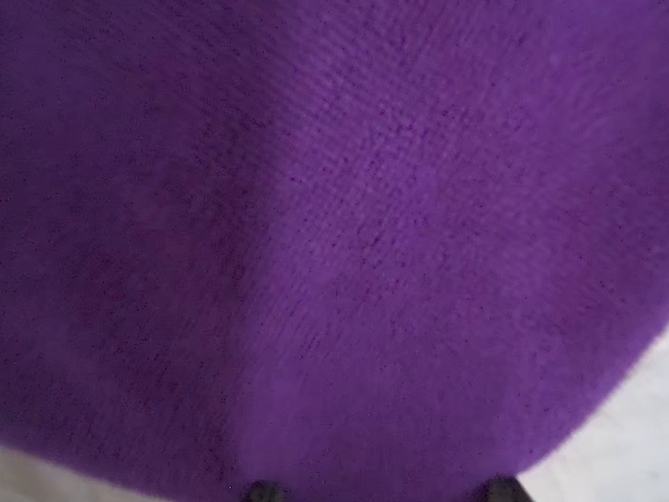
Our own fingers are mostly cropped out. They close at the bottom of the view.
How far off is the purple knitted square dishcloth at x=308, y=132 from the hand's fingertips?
About 7 centimeters.
